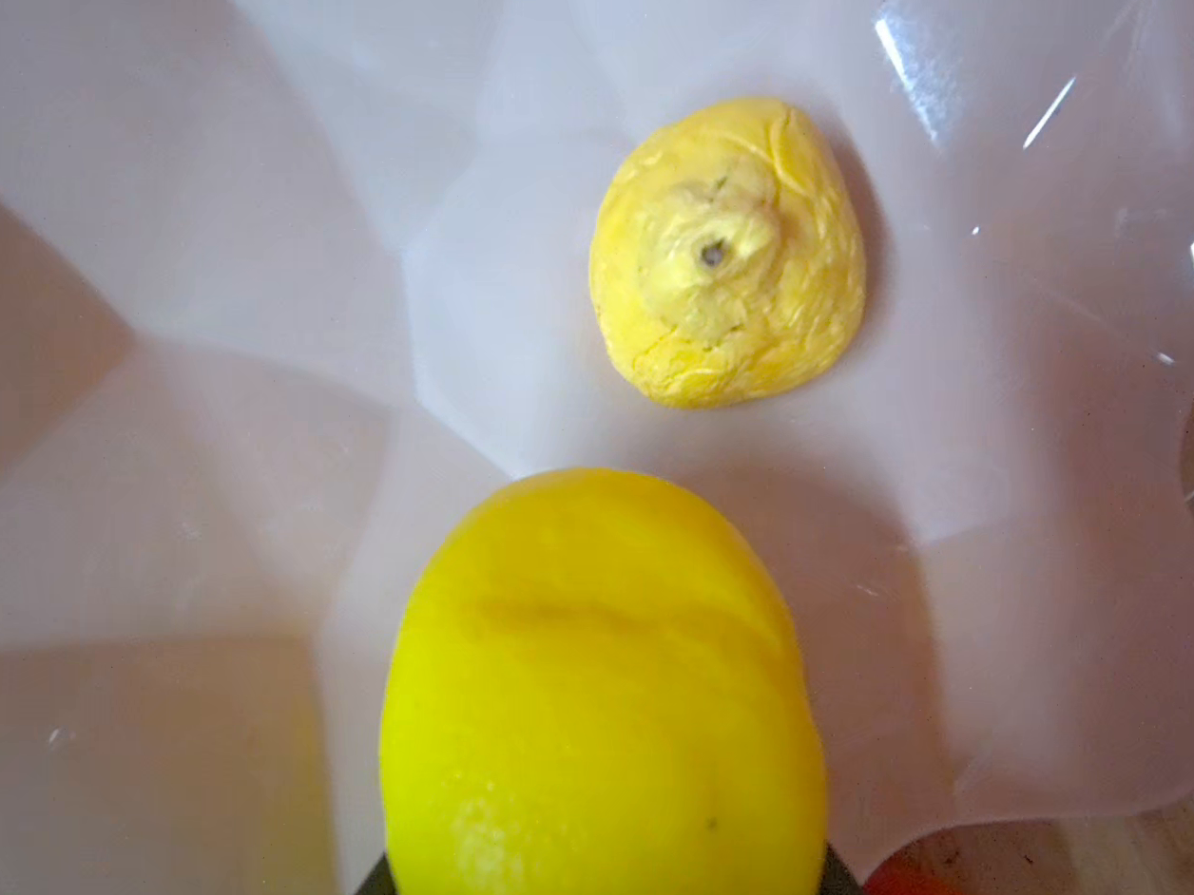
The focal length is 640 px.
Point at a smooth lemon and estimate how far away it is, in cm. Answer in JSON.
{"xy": [606, 772], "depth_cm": 7.2}
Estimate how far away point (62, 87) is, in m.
0.115
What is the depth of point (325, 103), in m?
0.140
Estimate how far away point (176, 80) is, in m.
0.126
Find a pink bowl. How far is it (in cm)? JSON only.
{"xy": [159, 487], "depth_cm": 12.9}
